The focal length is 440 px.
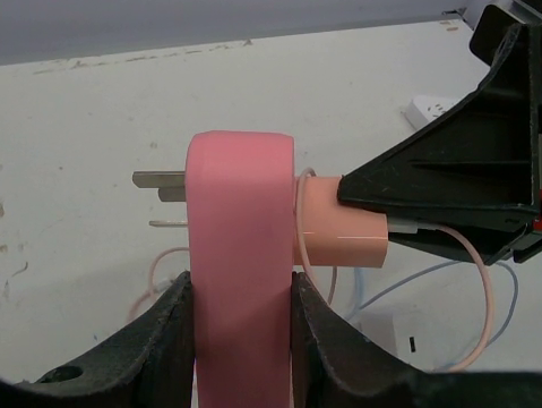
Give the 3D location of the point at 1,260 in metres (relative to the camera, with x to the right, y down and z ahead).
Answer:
(-0.233, 0.048, 0.378)

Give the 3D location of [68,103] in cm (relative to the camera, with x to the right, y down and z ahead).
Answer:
(-22.7, -11.2, 49.3)

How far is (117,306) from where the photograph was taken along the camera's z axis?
0.379 m

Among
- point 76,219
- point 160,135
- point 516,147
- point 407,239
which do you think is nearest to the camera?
point 516,147

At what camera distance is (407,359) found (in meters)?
0.409

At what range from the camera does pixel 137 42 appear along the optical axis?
1.930 ft

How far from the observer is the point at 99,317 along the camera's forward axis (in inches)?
14.55

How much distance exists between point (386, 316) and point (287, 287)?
0.333m

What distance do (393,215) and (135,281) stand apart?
0.887 feet

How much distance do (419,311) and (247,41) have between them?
1.409 ft

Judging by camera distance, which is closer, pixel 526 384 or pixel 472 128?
pixel 526 384

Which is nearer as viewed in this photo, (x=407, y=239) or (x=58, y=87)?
(x=407, y=239)

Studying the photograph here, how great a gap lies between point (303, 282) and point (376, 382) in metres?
0.067

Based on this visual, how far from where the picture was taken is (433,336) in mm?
429

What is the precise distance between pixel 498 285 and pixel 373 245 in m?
0.365

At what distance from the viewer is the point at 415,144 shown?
206mm

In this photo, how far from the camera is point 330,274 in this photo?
444 mm

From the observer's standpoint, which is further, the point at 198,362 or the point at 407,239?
the point at 407,239

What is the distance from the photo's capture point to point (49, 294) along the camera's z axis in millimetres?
372

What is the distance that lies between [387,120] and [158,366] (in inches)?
22.24

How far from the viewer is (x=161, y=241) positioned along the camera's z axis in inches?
16.63

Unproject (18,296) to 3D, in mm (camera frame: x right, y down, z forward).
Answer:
(-210, 77, 365)

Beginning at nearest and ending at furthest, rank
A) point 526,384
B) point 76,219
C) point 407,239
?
point 526,384 → point 407,239 → point 76,219
